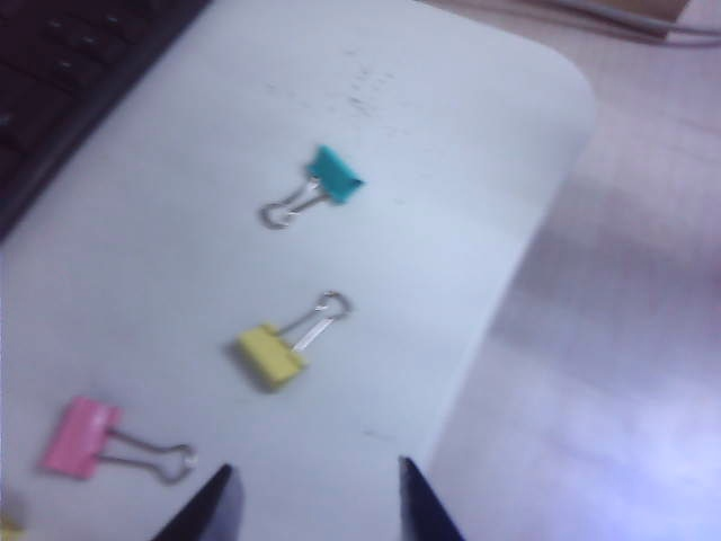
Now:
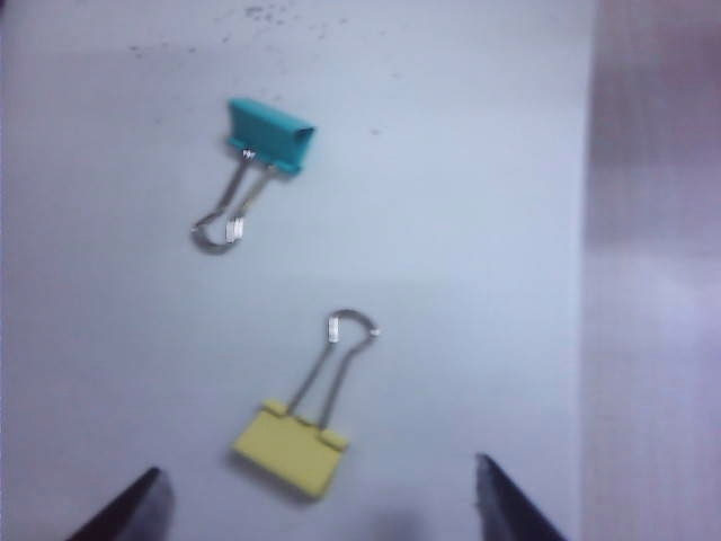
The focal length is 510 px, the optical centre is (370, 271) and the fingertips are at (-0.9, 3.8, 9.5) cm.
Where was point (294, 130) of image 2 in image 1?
[352, 177]
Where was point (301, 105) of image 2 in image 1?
[362, 166]
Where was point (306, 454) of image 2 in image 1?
[280, 361]
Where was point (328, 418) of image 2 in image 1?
[301, 348]
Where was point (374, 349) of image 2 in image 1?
[345, 321]
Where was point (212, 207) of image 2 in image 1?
[279, 200]
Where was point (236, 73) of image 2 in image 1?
[329, 132]
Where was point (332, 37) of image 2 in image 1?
[395, 137]
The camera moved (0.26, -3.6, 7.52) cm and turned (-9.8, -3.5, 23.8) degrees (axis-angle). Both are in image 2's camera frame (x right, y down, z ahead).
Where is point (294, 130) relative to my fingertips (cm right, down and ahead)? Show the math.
Match in image 1: (352, 177)
Lens distortion: small
Without the rotation = (352, 177) rotated by (9.8, 3.5, -23.8) degrees = (326, 96)
Disparity in y = 96 − 130 = -34 px
Pixels from centre = 96 − 271 = -175 px
Depth = (focal length × move down − pixels from centre × move ahead) ÷ disparity = (510 × (-3.6) − (-175) × 7.52) ÷ (-34) = (-1836 − (-1316)) ÷ (-34) = -520 ÷ (-34) = 15.3 cm
Right of the camera = (x − centre x) × depth ÷ focal length = (294 − 370) × 15.3 ÷ 510 = -2.3 cm
Down from the camera = (y − centre y) × depth ÷ focal length = (130 − 271) × 15.3 ÷ 510 = -4.2 cm
Offset = (right, down, depth) − fingertips = (-2.3, -4.2, 15.3) − (-0.9, 3.8, 9.5) = (-1.4, -8.0, 5.8) cm
Would closing now pinch that exact spot? no
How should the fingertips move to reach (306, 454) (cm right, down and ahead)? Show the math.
Match in image 1: (280, 361)
Lens distortion: small
Without the rotation = (280, 361) rotated by (9.8, 3.5, -23.8) degrees = (338, 296)
Disparity in y = 296 − 454 = -158 px
Pixels from centre = 296 − 271 = 25 px
Depth = (focal length × move down − pixels from centre × move ahead) ÷ disparity = (510 × (-3.6) − 25 × 7.52) ÷ (-158) = (-1836 − 188) ÷ (-158) = -2024 ÷ (-158) = 12.8 cm
Right of the camera = (x − centre x) × depth ÷ focal length = (306 − 370) × 12.8 ÷ 510 = -1.6 cm
Down from the camera = (y − centre y) × depth ÷ focal length = (454 − 271) × 12.8 ÷ 510 = 4.6 cm
Offset = (right, down, depth) − fingertips = (-1.6, 4.6, 12.8) − (-0.9, 3.8, 9.5) = (-0.7, 0.8, 3.3) cm
Would closing now pinch that exact spot? no
